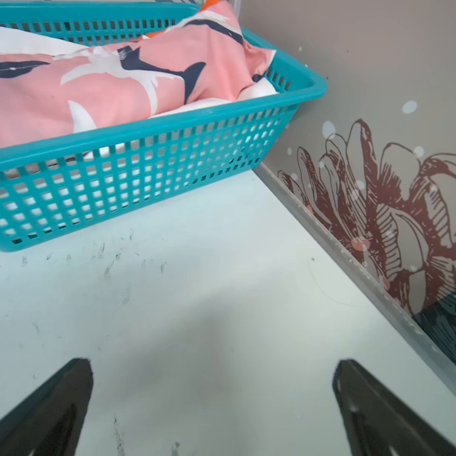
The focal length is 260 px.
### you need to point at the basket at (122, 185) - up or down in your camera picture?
up

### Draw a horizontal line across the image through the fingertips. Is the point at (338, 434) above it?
no

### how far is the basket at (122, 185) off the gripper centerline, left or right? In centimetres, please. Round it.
left by 8 centimetres

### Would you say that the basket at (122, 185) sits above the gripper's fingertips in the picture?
yes

